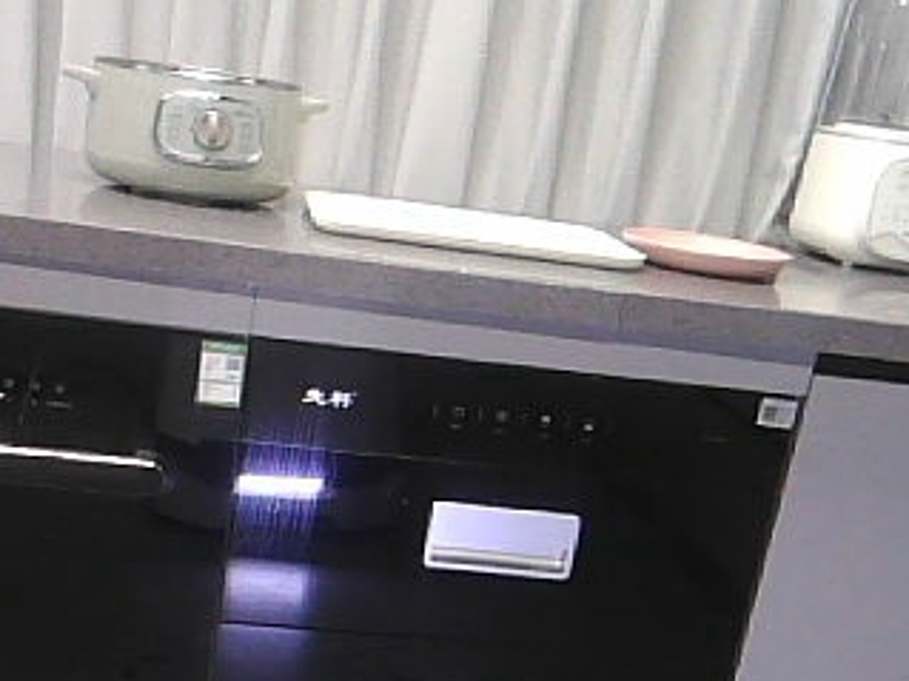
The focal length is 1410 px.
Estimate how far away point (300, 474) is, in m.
1.463
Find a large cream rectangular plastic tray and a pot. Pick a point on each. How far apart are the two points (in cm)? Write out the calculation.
Large cream rectangular plastic tray: at (351, 215), depth ≈ 158.7 cm
Pot: at (175, 129), depth ≈ 151.9 cm
Offset in the image plane ≈ 20.4 cm
Depth offset = 158.7 − 151.9 = 6.8 cm
Distance = √(offset in the image plane² + depth offset²) = √(20.4² + 6.8²) = 21.5 cm
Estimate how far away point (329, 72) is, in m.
1.940
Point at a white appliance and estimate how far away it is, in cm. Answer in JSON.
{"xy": [884, 195], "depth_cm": 184.2}
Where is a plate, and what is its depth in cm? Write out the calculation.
Pixel: (725, 257)
Edges: (624, 240), (781, 267)
Size in pixels = √((781 − 624)² + (267 − 240)²) = 159 px
Physical size ≈ 18.0 cm
Distance from the camera = focal length × physical size ÷ size in pixels = 1410 × 18.0 ÷ 159 = 159.6 cm
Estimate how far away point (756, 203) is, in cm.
205.7
